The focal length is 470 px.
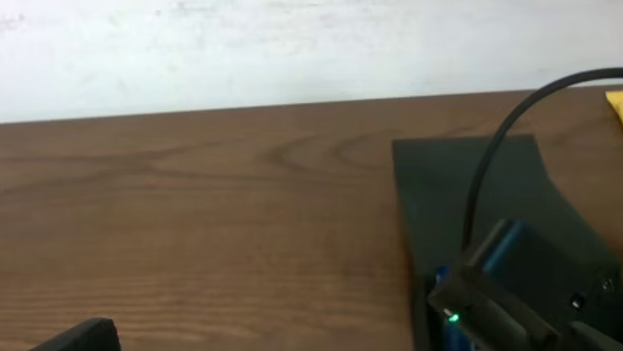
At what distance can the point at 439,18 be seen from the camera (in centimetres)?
64.4

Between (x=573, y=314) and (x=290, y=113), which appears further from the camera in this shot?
(x=290, y=113)

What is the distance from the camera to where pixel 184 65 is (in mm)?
709

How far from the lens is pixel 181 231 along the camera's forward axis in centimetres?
60.4

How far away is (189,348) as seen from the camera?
514 mm

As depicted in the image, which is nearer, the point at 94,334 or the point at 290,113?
the point at 94,334

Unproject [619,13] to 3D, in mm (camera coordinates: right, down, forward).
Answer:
(427, -224, 630)

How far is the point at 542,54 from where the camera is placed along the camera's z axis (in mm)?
680

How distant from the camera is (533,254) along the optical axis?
8.39 inches

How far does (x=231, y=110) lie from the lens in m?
0.729

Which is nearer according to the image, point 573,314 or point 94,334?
point 94,334

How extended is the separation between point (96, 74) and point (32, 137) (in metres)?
0.136

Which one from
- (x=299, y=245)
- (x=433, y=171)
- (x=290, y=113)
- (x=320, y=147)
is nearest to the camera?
(x=299, y=245)

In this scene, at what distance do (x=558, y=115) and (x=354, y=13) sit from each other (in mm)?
333

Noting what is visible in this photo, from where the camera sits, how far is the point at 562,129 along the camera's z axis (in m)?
0.655

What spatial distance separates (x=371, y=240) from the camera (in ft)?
1.884

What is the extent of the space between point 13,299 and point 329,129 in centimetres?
45.2

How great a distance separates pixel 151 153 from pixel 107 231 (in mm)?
132

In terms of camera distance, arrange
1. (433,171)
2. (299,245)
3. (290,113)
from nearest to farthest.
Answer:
(299,245), (433,171), (290,113)

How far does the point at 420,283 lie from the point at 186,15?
0.469 metres

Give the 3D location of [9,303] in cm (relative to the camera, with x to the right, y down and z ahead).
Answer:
(-35.6, 15.1, 56.4)

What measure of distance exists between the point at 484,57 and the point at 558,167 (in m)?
0.194

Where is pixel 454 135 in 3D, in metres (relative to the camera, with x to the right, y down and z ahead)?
(0.204, -0.057, 0.664)
